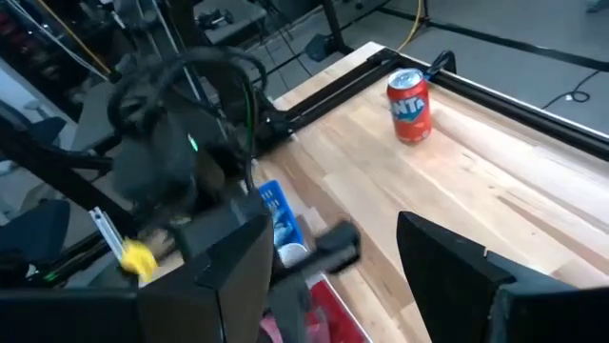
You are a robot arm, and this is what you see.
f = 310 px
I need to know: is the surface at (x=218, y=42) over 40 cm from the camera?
Yes.

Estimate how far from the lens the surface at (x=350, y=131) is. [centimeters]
65.8 cm.

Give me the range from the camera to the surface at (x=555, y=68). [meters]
1.719 m.

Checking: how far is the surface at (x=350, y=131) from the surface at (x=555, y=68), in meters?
1.743 m.

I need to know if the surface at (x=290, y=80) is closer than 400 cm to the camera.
Yes.

